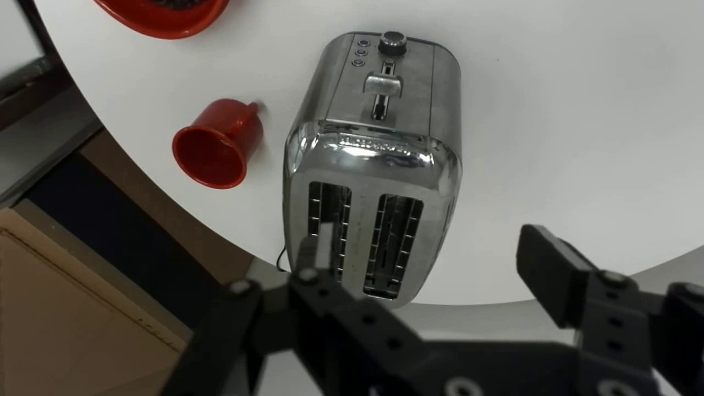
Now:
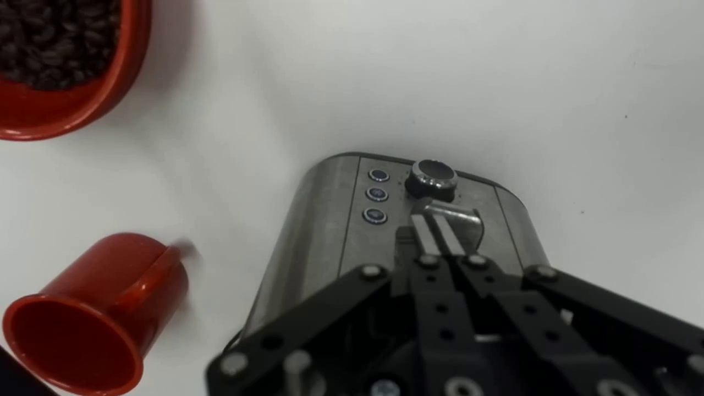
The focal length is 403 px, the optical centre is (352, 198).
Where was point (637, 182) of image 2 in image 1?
[526, 36]
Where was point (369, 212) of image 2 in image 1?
[355, 61]
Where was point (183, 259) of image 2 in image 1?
[258, 113]
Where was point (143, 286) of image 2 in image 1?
[240, 122]
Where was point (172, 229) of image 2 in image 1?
[250, 94]
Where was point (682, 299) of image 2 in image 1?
[568, 114]
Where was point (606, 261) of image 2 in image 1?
[516, 92]
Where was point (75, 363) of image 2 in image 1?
[208, 173]
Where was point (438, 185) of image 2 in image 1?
[395, 44]
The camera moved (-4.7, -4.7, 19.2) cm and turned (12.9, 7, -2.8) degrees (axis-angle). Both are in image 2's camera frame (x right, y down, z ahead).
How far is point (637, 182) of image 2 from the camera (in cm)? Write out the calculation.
Match in image 1: (526, 36)
Lens distortion: small
With the camera's turn undone = (526, 36) rotated by (-12.9, -7, 2.8) degrees = (467, 145)
Shift in x = 467 − 637 = -170 px
Pixels from centre = 467 − 352 = 115 px
Depth = (focal length × move right − pixels from centre × move ahead) ÷ shift = (403 × (-4.7) − 115 × 19.2) ÷ (-170) = (-1894.1 − 2208) ÷ (-170) = -4102.1 ÷ (-170) = 24.1 cm
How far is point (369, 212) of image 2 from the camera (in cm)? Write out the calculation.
Match in image 1: (355, 61)
Lens distortion: small
With the camera's turn undone = (355, 61) rotated by (-12.9, -7, 2.8) degrees = (311, 155)
Shift in x = 311 − 369 = -58 px
Pixels from centre = 311 − 352 = -41 px
Depth = (focal length × move right − pixels from centre × move ahead) ÷ shift = (403 × (-4.7) − (-41) × 19.2) ÷ (-58) = (-1894.1 − (-787.2)) ÷ (-58) = -1106.9 ÷ (-58) = 19.1 cm
